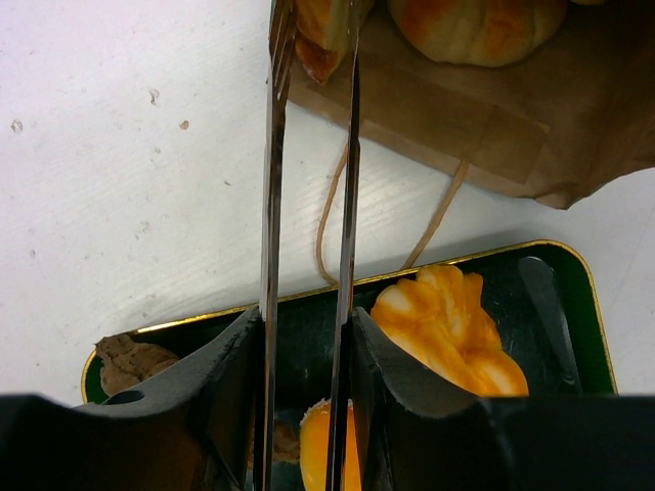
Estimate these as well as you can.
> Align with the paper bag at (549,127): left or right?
Right
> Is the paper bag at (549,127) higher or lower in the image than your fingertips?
Higher
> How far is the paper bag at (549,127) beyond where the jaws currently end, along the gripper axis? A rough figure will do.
Roughly 0.15 m
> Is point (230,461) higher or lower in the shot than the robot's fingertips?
Lower
